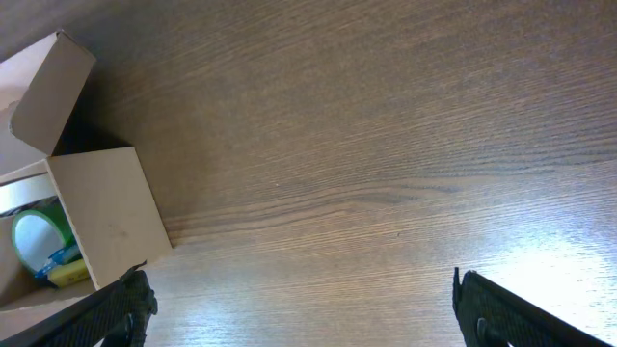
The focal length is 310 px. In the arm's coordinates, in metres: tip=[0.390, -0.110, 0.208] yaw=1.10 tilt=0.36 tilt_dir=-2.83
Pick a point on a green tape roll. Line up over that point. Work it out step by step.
Green tape roll: at (41, 227)
Where the gripper would land: (364, 170)
Error right in the picture ≈ -0.369 m
Error up in the picture ≈ -0.080 m
Picture right, in the arm's axes = (cos(yaw), sin(yaw)) = (cos(1.10), sin(1.10)) = (0.454, 0.891)
Picture up, in the arm's axes = (-sin(yaw), cos(yaw)) = (-0.891, 0.454)
Move = error right × picture right + error up × picture up = -0.369 × (0.454, 0.891) + (-0.080) × (-0.891, 0.454) = (-0.096, -0.365) m
Target = tip + move = (0.390, -0.110) + (-0.096, -0.365) = (0.294, -0.475) m
Length of the move = √((-0.096)² + (-0.365)²) = 0.377 m
Lined up already (within 0.02 m)? 0.377 ≥ 0.02, so no
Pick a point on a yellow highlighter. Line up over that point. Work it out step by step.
Yellow highlighter: at (67, 274)
Where the gripper would land: (364, 170)
Error right in the picture ≈ -0.327 m
Error up in the picture ≈ -0.128 m
Picture right, in the arm's axes = (cos(yaw), sin(yaw)) = (cos(1.10), sin(1.10)) = (0.454, 0.891)
Picture up, in the arm's axes = (-sin(yaw), cos(yaw)) = (-0.891, 0.454)
Move = error right × picture right + error up × picture up = -0.327 × (0.454, 0.891) + (-0.128) × (-0.891, 0.454) = (-0.034, -0.349) m
Target = tip + move = (0.390, -0.110) + (-0.034, -0.349) = (0.356, -0.459) m
Length of the move = √((-0.034)² + (-0.349)²) = 0.351 m
Lined up already (within 0.02 m)? 0.351 ≥ 0.02, so no
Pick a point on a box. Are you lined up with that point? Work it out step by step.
Box: at (97, 183)
Where the gripper would land: (364, 170)
Error right in the picture ≈ -0.259 m
Error up in the picture ≈ -0.016 m
Picture right, in the arm's axes = (cos(yaw), sin(yaw)) = (cos(1.10), sin(1.10)) = (0.454, 0.891)
Picture up, in the arm's axes = (-sin(yaw), cos(yaw)) = (-0.891, 0.454)
Move = error right × picture right + error up × picture up = -0.259 × (0.454, 0.891) + (-0.016) × (-0.891, 0.454) = (-0.103, -0.238) m
Target = tip + move = (0.390, -0.110) + (-0.103, -0.238) = (0.287, -0.348) m
Length of the move = √((-0.103)² + (-0.238)²) = 0.259 m
Lined up (within 0.02 m)? 0.259 ≥ 0.02, so no
